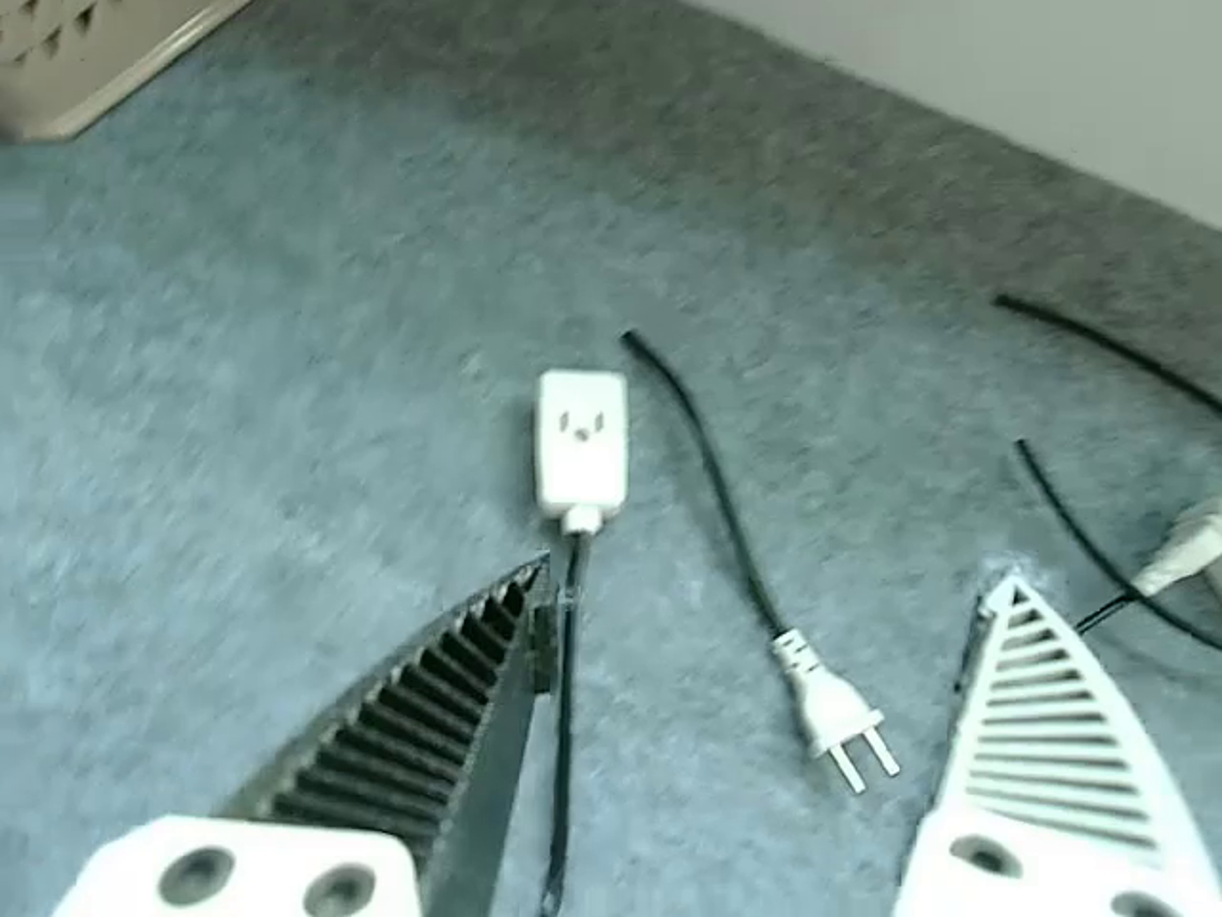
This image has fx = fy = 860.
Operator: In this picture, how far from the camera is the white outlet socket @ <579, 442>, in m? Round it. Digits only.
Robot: 0.29
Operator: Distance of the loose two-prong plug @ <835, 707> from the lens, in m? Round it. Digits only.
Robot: 0.27
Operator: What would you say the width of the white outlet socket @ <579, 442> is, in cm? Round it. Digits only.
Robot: 3
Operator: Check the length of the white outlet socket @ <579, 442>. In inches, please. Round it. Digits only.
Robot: 2
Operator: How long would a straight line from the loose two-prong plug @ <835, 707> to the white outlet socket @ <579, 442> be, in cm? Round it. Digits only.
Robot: 12
